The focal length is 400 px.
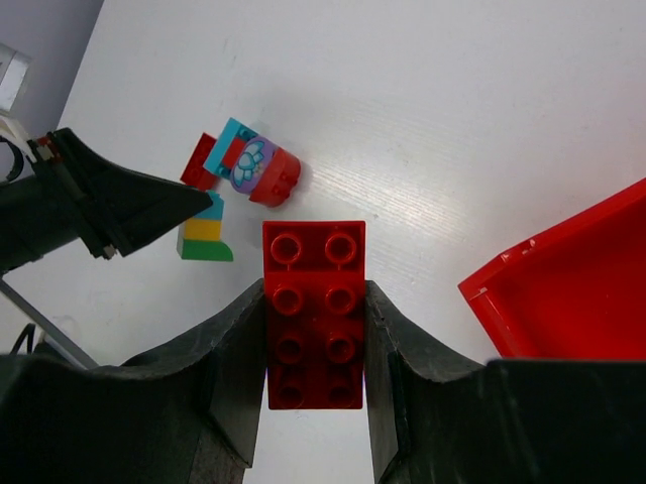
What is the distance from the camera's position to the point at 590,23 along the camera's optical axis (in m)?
0.322

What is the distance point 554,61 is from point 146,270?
19.40 inches

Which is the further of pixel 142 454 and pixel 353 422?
pixel 353 422

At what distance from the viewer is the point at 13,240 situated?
0.272 metres

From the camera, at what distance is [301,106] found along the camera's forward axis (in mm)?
431

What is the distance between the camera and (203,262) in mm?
464

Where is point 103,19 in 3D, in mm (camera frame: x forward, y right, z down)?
(597, -346, -336)

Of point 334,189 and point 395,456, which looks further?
point 334,189

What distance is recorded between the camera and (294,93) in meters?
0.436

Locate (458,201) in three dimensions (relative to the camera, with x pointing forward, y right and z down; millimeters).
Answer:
(351, 113, -35)

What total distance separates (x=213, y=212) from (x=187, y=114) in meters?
0.214

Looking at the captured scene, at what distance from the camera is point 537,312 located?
1.031ft

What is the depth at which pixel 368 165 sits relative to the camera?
1.281 feet

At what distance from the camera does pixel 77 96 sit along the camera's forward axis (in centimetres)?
60.3

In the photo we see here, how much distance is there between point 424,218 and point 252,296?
0.872 feet

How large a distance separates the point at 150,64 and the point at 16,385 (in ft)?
2.001

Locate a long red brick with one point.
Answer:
(314,303)
